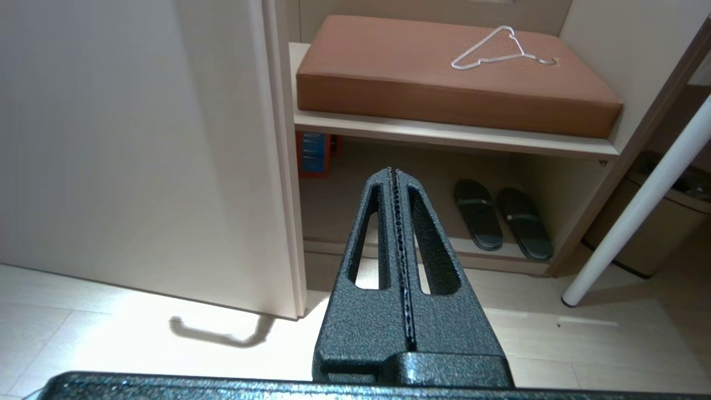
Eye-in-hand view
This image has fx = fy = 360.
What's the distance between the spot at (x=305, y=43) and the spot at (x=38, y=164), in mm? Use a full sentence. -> The direct distance between the spot at (x=305, y=43) and the spot at (x=38, y=164) works out to 770 millimeters.
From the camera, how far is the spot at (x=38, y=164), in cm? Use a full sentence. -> From where the picture was taken, the spot at (x=38, y=164) is about 68.1 centimeters away.
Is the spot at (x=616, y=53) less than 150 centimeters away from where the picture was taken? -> Yes
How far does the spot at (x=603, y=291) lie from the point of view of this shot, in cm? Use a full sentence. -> From the viewpoint of this photo, the spot at (x=603, y=291) is 98.0 centimeters away.
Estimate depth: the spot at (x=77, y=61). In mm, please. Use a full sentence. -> Measured from the camera, the spot at (x=77, y=61) is 522 millimeters away.
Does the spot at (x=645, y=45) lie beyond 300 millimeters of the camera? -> Yes
